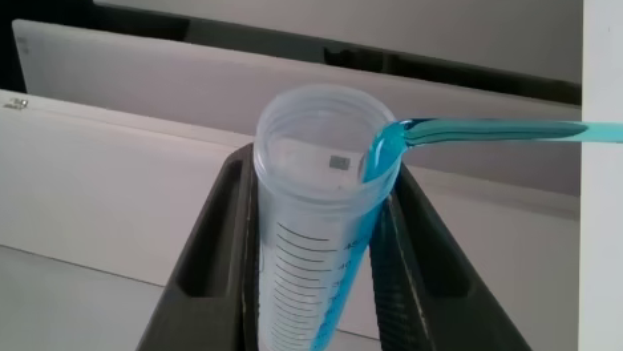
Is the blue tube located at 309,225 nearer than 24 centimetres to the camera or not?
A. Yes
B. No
A
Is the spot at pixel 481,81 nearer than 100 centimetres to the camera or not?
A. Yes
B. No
B
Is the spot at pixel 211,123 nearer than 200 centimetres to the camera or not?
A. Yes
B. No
A
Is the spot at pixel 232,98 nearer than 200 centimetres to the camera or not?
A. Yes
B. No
A
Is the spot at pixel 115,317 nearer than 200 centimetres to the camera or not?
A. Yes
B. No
A
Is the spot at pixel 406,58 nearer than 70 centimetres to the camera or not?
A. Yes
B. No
B
